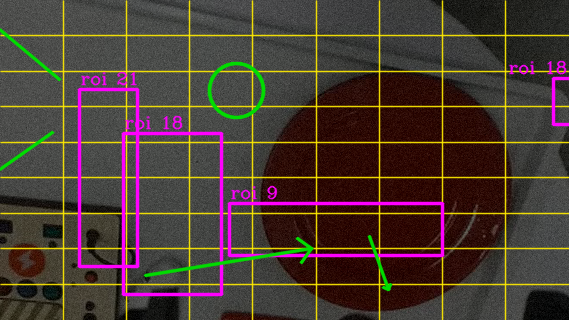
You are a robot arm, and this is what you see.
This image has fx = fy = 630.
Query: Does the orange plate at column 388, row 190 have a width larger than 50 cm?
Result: Nope.
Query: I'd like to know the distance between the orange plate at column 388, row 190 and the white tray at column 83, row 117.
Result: Approx. 33 cm.
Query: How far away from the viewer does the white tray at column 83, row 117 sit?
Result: Approx. 65 cm.
